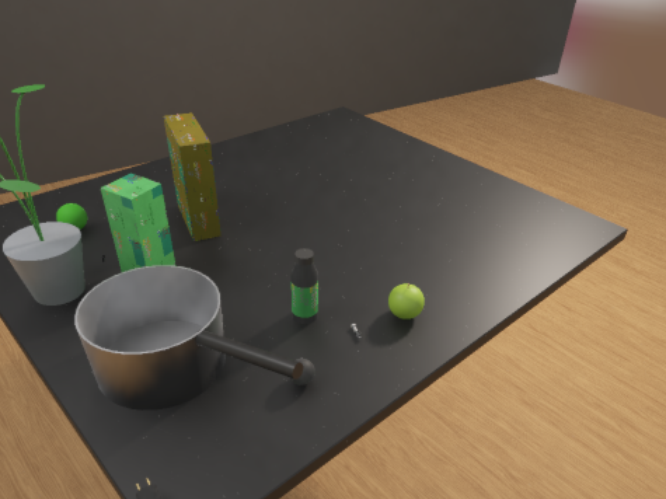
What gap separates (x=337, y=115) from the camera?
1779mm

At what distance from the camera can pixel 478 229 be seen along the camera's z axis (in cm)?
124.3

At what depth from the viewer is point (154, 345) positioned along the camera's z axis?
0.91 metres

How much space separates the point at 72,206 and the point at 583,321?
2007mm

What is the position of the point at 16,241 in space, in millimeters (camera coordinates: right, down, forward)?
(-528, -12, 968)

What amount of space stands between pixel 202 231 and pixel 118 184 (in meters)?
0.24

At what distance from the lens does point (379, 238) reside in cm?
120.0

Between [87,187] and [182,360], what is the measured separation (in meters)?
0.74

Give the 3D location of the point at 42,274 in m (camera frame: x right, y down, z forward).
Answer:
(-0.475, 0.041, 0.946)

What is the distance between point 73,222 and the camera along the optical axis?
1164 millimetres

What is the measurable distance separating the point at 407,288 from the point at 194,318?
14.34 inches

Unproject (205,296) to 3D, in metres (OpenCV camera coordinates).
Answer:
(-0.203, 0.076, 0.909)

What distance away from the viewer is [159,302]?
941mm

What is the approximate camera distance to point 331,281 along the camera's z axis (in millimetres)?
1074

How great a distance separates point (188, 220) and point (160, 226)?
0.585ft

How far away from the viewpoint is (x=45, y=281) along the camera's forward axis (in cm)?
95.7

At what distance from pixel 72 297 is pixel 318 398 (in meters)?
0.49

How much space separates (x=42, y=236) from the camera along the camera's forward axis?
0.97 metres
